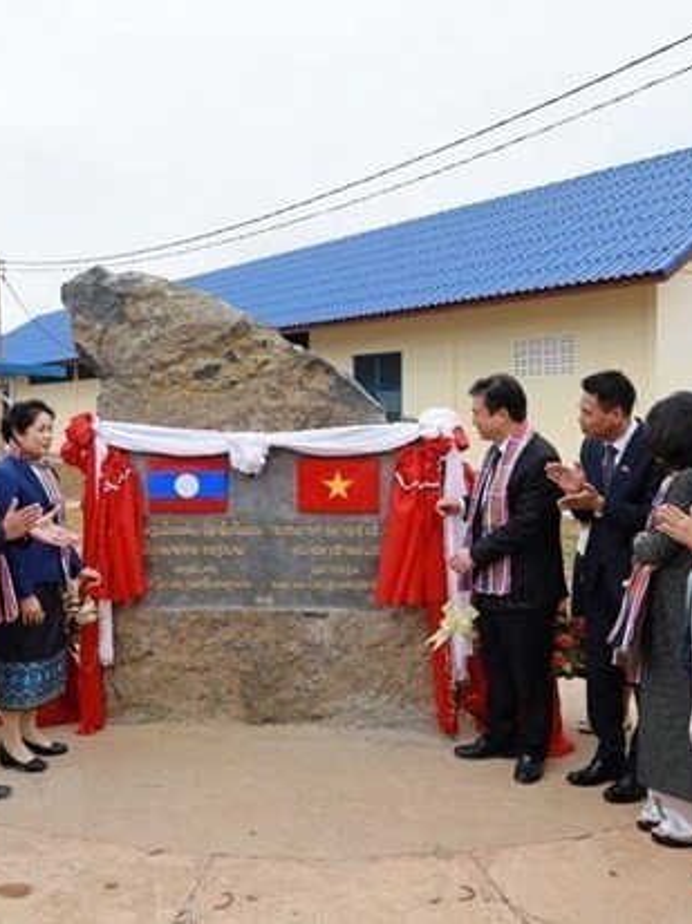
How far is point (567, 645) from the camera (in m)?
4.62
